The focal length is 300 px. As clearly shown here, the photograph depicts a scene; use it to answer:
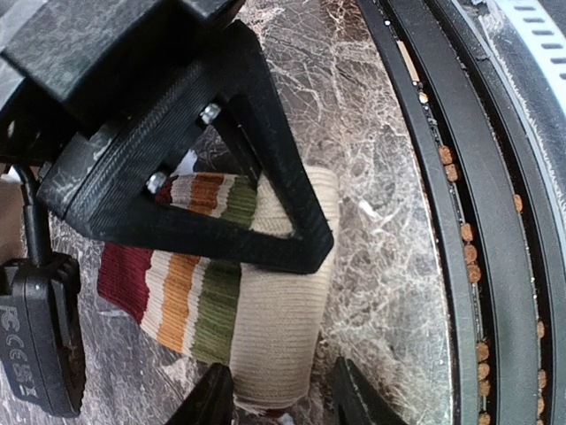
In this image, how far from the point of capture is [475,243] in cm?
11.0

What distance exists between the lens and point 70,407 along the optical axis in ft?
0.22

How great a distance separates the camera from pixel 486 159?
0.11 metres

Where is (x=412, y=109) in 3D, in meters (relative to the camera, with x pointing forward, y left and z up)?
(0.127, -0.064, 0.049)

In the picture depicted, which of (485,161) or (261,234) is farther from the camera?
(485,161)

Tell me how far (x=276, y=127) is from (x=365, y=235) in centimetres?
6.3

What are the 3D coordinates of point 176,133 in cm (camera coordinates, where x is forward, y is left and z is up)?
(6.5, 2.3, 1.8)

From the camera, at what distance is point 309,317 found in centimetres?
10.4

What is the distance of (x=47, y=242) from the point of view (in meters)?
0.07

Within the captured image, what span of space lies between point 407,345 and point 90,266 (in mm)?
178

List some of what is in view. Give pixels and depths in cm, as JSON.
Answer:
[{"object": "striped sock", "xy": [274, 309], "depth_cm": 10.1}]

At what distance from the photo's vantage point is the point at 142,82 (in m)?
0.06

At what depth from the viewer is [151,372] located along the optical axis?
13.4 cm

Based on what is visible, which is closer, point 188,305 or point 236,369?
point 236,369

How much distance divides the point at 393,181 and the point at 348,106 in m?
0.04

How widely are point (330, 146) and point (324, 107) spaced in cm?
2.2

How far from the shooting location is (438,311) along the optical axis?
0.10 m

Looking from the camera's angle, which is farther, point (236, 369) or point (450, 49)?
point (450, 49)
